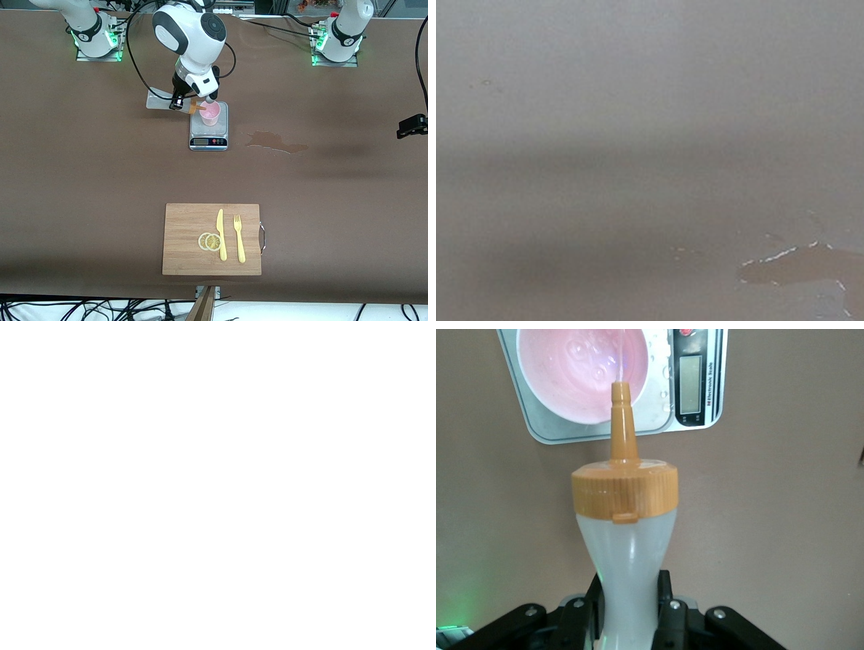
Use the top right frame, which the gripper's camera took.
<question>Checking: how far is the spot at 568,27 from my camera right now? Round it.</question>
<answer>51cm</answer>
<question>Checking: how far is the spot at 836,89 from my camera right now? Round it.</question>
<answer>54cm</answer>
<question>Checking: how far is the spot at 594,2 from my camera right now? Round it.</question>
<answer>51cm</answer>
<question>Checking: how far is the spot at 725,128 from my camera right now? Round it.</question>
<answer>54cm</answer>
<question>Checking: how far is the spot at 521,169 from my camera right now? Round it.</question>
<answer>53cm</answer>
